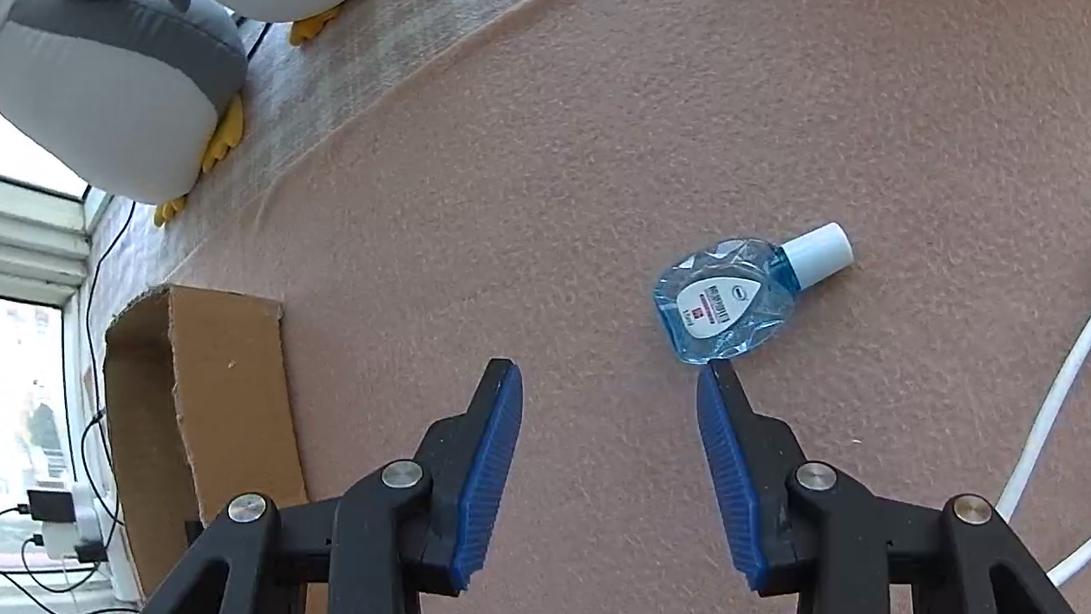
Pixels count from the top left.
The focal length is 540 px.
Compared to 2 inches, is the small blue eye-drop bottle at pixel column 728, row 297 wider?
no
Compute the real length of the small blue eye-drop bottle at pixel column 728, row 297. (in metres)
0.05 metres.
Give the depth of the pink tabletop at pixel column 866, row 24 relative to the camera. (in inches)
Looks like 6 inches.
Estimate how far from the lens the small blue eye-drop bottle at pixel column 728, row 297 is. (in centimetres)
Roughly 14 centimetres from the viewpoint.
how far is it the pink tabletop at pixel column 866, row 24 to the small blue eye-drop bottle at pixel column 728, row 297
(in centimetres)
Best guess: 10 centimetres.
